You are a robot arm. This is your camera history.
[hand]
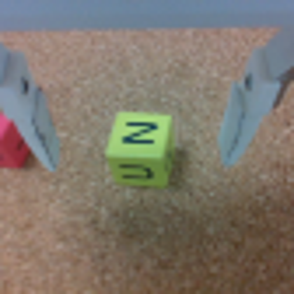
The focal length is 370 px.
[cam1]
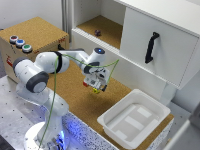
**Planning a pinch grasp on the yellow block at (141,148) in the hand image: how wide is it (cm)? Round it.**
Probably around 4 cm.

